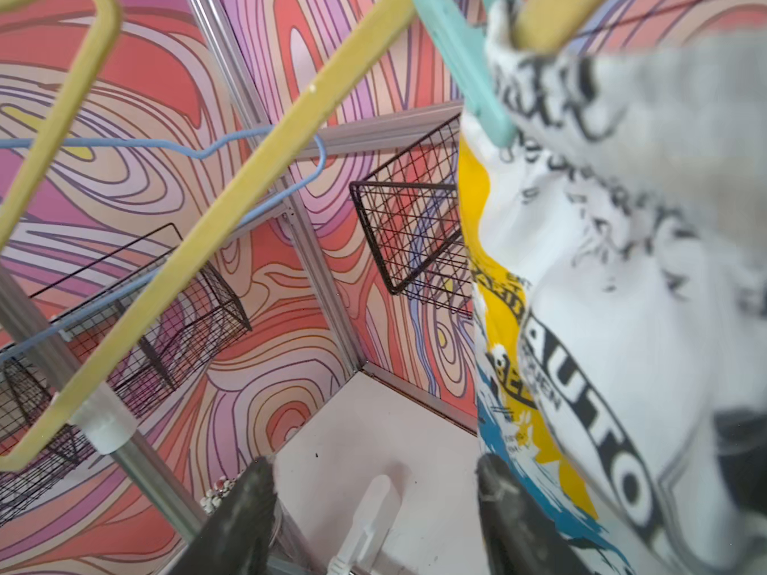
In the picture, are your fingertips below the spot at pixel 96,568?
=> no
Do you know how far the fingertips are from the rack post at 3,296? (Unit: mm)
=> 268
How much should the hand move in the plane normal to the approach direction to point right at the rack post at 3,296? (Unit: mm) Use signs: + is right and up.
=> -229, -36
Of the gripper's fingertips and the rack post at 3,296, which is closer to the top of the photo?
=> the rack post at 3,296
